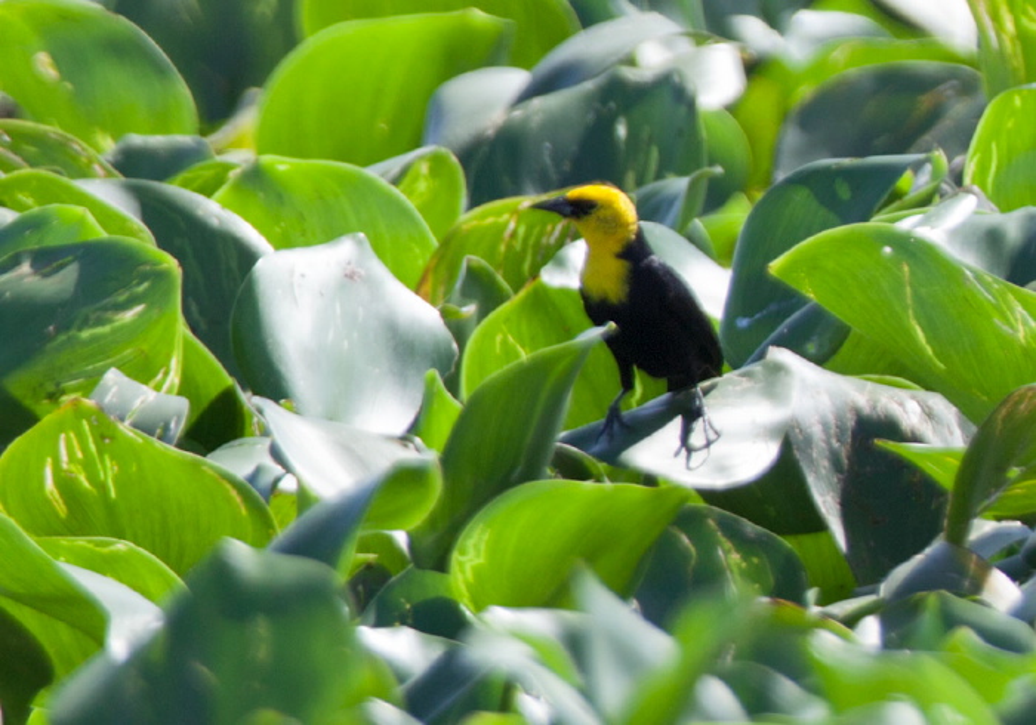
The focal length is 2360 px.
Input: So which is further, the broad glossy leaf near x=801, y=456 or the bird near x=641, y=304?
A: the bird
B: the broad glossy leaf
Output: A
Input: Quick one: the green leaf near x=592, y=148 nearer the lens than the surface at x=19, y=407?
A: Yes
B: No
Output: B
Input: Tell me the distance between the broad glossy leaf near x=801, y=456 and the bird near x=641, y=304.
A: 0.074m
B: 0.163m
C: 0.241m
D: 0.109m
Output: C
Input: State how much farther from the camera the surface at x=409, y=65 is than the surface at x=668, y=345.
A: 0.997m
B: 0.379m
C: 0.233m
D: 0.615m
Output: C
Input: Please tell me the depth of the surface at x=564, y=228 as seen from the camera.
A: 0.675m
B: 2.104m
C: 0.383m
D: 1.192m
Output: D
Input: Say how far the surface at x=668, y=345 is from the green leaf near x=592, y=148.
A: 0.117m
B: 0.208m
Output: B
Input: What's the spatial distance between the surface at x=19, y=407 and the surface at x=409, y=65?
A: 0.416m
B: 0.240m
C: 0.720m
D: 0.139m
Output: A
